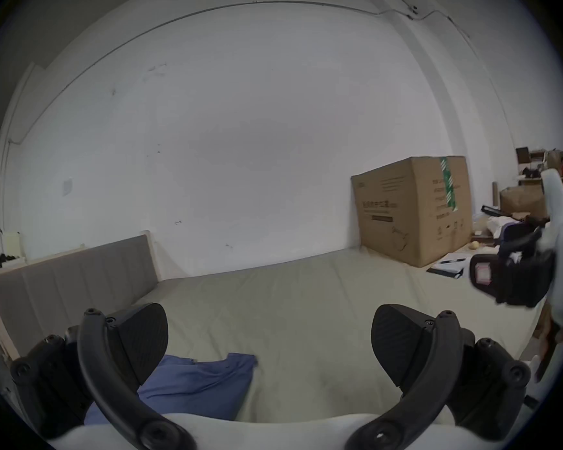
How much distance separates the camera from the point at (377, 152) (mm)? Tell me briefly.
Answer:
I'd estimate 1229 millimetres.
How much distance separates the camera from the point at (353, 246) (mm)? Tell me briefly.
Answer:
I'd estimate 1280 millimetres.
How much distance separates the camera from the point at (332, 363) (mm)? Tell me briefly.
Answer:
I'd estimate 340 millimetres.
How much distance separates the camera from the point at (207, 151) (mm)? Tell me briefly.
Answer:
I'd estimate 1115 millimetres.
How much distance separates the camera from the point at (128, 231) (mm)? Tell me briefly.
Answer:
I'd estimate 1091 millimetres.
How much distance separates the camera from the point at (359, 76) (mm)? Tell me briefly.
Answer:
I'd estimate 1146 millimetres.
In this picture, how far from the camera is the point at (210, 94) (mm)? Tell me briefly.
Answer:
1069 millimetres, roughly.
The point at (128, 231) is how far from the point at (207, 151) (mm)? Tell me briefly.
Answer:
It's about 885 millimetres.
